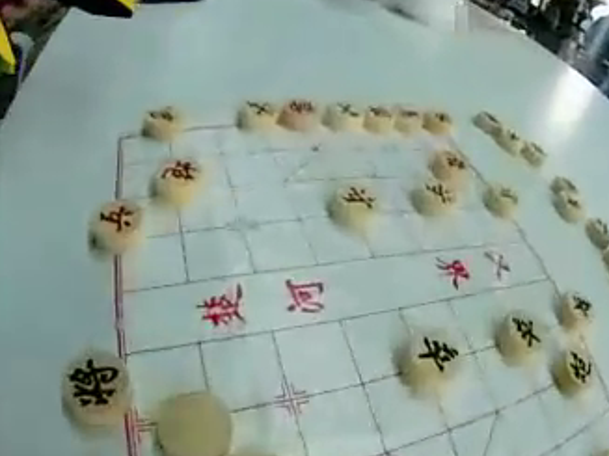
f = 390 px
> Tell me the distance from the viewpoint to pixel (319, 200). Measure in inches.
~8.6 inches
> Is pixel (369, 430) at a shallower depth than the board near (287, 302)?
yes
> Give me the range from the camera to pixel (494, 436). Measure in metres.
~0.140 metres
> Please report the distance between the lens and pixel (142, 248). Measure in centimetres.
~17.5 centimetres
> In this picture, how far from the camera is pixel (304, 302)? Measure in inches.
~6.7 inches
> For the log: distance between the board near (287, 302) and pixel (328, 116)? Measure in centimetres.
~15.9 centimetres
